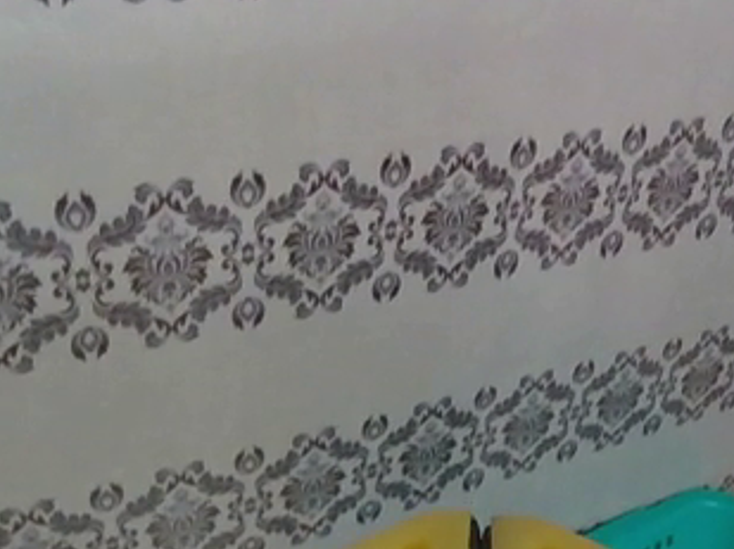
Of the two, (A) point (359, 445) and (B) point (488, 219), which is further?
(A) point (359, 445)

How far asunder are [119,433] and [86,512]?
0.040m

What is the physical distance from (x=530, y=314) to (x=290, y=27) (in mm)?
192

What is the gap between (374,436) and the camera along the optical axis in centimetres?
44.6

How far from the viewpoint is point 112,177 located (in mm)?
328

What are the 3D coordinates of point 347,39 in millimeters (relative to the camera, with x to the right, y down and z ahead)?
(-6, -84, 334)

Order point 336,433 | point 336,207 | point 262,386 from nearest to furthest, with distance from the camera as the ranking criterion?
point 336,207 → point 262,386 → point 336,433

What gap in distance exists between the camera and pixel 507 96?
0.374 meters

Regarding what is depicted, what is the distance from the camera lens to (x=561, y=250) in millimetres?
431

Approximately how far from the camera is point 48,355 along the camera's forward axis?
1.166ft

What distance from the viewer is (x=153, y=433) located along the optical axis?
394mm

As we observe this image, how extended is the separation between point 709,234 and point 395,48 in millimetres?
217

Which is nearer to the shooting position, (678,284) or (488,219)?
(488,219)

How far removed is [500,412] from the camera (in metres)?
0.474

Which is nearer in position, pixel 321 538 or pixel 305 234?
pixel 305 234

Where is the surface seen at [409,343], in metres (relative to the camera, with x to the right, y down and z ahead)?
(0.020, 0.031, 0.424)

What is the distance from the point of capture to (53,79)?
0.303 m

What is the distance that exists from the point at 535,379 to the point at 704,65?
175 millimetres

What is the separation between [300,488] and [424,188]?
6.18 inches

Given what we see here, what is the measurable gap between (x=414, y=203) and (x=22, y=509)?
19.6 cm

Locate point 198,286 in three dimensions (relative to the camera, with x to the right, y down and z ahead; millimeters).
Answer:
(-63, 4, 365)

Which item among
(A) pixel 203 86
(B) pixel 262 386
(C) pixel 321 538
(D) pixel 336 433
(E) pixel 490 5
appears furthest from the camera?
(C) pixel 321 538

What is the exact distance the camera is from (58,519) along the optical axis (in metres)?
0.397
